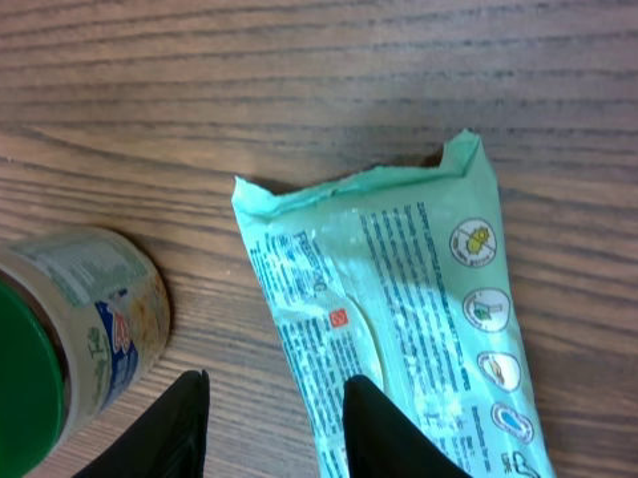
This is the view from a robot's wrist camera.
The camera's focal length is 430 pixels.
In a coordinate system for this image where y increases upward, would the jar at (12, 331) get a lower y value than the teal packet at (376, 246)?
Yes
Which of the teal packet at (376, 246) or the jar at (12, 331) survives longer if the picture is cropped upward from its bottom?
The teal packet
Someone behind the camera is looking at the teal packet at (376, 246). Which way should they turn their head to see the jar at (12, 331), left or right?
Left
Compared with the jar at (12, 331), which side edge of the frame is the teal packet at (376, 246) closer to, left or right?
Right
